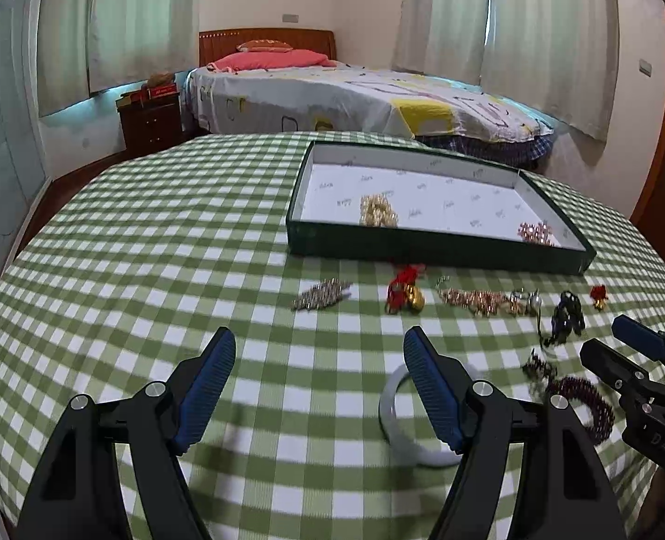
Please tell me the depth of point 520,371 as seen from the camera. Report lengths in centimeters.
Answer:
15.9
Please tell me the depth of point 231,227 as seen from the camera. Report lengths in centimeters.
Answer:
26.2
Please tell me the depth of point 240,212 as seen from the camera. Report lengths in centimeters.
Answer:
28.1
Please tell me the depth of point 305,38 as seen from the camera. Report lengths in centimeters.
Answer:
205.2
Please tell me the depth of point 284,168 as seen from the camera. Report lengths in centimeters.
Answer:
37.0
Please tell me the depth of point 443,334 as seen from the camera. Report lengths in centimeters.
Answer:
18.4
